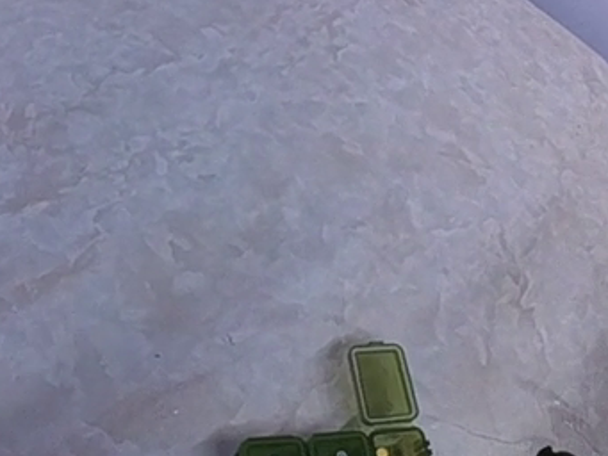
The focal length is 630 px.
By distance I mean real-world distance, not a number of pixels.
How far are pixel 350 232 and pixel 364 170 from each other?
5.6 centimetres

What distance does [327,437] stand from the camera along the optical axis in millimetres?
262

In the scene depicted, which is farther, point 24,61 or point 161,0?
point 161,0

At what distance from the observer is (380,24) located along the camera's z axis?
525 mm

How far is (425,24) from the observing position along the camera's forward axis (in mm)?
549

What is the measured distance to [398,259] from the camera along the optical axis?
366mm

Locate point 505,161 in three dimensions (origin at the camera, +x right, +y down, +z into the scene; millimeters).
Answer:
(151, -49, 455)

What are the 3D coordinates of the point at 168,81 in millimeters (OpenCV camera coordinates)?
(-90, -98, 406)

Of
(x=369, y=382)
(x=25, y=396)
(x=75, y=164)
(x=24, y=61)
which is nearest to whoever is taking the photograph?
(x=25, y=396)

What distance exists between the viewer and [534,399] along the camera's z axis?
0.331 m

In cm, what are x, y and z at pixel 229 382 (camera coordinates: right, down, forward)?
(-3.5, 7.3, 29.0)

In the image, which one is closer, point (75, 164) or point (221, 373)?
point (221, 373)

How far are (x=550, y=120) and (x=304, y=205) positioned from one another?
0.265 metres

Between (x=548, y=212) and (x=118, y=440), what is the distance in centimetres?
32.7

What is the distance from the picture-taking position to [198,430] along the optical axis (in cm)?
27.1

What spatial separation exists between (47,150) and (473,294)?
26.4 centimetres

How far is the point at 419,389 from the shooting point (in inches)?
12.47

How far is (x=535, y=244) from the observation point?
1.338ft

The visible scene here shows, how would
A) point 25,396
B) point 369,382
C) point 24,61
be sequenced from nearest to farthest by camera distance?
1. point 25,396
2. point 369,382
3. point 24,61

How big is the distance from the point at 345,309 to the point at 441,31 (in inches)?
12.92

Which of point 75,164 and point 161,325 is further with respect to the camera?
point 75,164

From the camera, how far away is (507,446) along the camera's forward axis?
0.308m

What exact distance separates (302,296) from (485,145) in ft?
0.699
